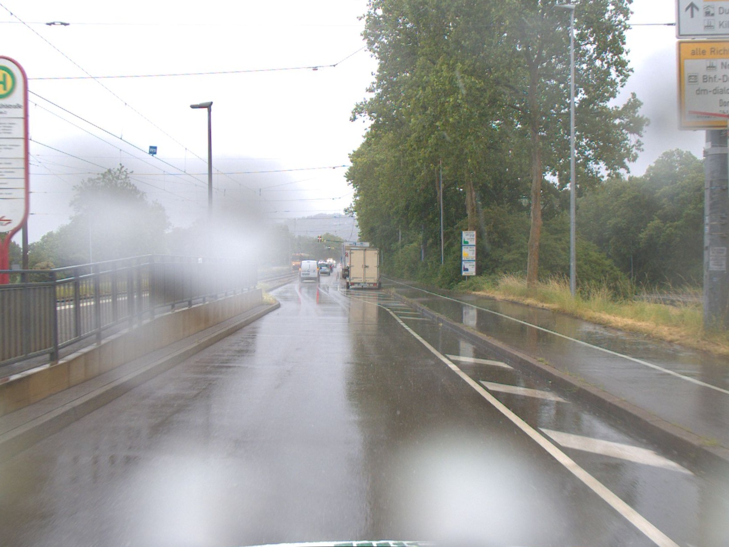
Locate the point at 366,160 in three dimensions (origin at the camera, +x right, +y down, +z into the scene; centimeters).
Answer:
(15, -1100, 7508)

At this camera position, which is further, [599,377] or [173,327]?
[173,327]

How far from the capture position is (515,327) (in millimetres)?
38734

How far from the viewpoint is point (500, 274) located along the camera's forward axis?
3815 cm

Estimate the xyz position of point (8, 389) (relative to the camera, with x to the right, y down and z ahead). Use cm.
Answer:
(-321, 100, 660)

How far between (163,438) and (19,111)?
12.3 ft

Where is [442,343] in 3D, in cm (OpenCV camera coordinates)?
(411, 351, 3909)

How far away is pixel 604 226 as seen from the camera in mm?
14589

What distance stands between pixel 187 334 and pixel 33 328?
619cm

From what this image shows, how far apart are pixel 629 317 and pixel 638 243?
5025 mm

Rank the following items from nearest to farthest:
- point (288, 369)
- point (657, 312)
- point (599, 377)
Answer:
point (599, 377), point (288, 369), point (657, 312)

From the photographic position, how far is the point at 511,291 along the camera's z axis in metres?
31.5

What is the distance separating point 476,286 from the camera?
3721 centimetres

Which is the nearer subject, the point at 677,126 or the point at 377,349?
the point at 677,126

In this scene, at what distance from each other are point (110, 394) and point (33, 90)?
3198mm

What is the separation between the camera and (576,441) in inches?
259

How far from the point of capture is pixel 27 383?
6.98 m

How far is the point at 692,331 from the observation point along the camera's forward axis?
1475cm

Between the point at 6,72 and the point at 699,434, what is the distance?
296 inches

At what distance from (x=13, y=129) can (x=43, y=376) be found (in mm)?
2463

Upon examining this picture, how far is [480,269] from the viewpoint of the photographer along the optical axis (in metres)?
40.8

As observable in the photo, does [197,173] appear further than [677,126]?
Yes

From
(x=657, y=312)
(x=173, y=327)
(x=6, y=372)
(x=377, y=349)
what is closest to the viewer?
(x=6, y=372)
